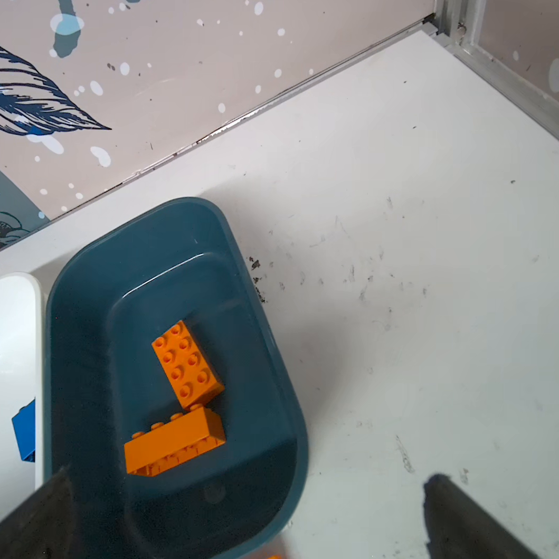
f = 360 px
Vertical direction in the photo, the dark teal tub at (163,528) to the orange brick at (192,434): up.
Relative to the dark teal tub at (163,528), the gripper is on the right.
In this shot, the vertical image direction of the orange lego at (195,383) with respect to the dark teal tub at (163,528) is up.
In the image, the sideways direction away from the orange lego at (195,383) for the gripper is right.
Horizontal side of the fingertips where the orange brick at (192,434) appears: left
